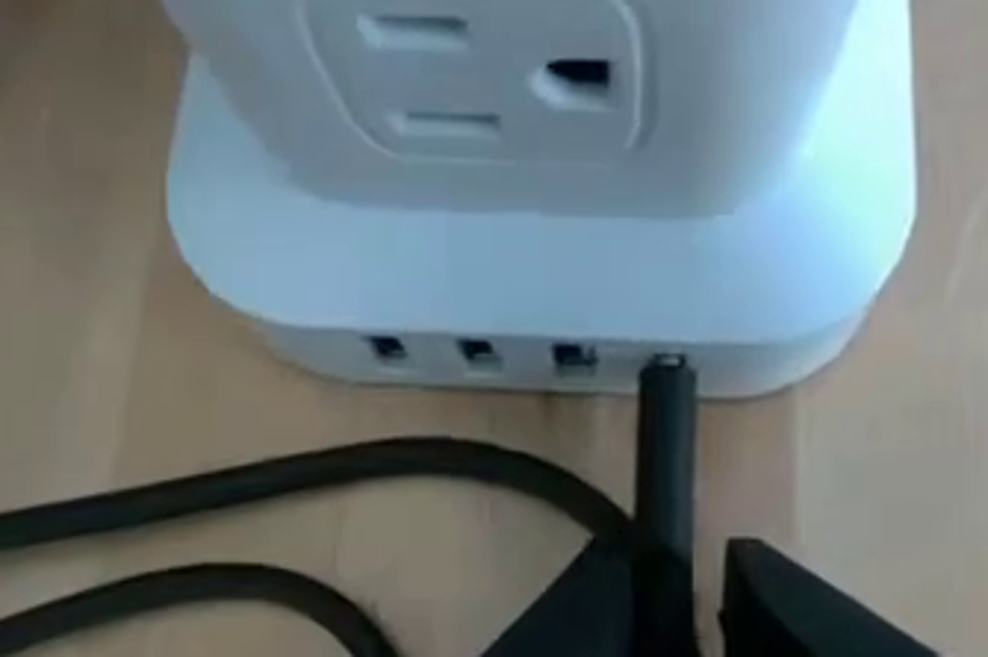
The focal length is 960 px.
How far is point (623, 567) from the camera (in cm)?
9.7
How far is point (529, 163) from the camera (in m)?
0.089
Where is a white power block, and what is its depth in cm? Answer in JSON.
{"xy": [544, 169], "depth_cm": 9.0}
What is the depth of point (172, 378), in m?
0.125
